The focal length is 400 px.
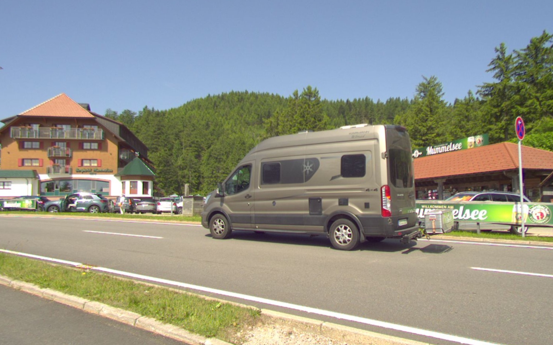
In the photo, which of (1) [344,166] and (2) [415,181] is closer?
(2) [415,181]

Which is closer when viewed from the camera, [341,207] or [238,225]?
[341,207]

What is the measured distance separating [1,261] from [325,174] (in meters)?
6.43

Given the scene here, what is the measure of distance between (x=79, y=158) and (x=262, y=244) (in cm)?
6753

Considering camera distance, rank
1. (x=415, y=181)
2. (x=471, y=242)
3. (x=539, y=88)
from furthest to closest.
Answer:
(x=539, y=88), (x=471, y=242), (x=415, y=181)

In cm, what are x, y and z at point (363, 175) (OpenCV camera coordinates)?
(185, 6, 831)

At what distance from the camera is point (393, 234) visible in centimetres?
851

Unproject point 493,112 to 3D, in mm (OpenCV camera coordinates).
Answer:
(33677, -9057, 60850)

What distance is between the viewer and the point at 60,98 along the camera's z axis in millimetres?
69166

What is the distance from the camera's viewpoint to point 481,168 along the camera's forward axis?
29130 millimetres

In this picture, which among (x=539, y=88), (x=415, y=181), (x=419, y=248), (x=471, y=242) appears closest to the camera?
(x=415, y=181)

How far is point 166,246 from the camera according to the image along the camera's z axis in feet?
31.4

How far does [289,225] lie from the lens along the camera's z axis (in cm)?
933

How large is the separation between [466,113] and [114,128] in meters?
66.1

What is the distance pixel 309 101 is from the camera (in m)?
69.3

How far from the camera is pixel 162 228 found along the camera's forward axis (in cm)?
1467

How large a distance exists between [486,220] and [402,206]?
180cm

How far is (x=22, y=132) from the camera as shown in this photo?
221 ft

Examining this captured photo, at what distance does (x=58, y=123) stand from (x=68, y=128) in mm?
4557

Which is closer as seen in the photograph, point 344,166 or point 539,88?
point 344,166

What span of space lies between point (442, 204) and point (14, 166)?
246ft

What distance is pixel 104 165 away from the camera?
226 feet

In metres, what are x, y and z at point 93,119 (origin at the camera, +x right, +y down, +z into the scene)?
(-30.78, -8.68, 67.55)
